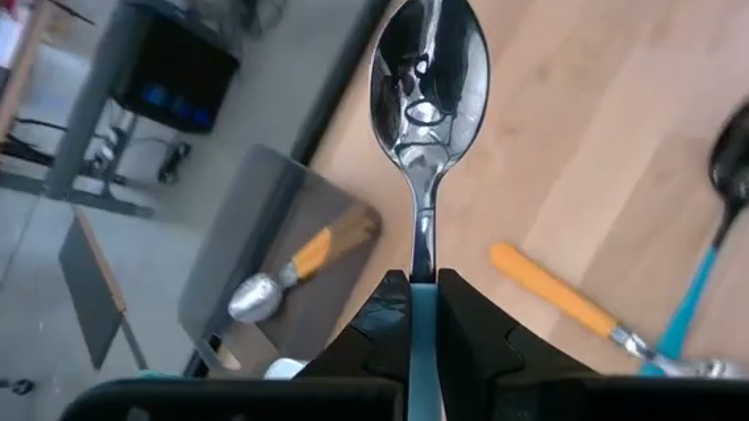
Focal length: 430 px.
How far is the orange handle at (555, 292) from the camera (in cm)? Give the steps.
Physical size ≈ 9.0 cm
Endpoints: (492, 248), (610, 331)
Size in pixels = √((610 - 492)² + (331 - 248)²) = 144 px
Distance from the camera = focal length · physical size / size in pixels = 430 · 9.0 / 144 = 26.9 cm
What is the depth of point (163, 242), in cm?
239.1
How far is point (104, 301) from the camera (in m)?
2.678
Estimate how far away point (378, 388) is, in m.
0.035
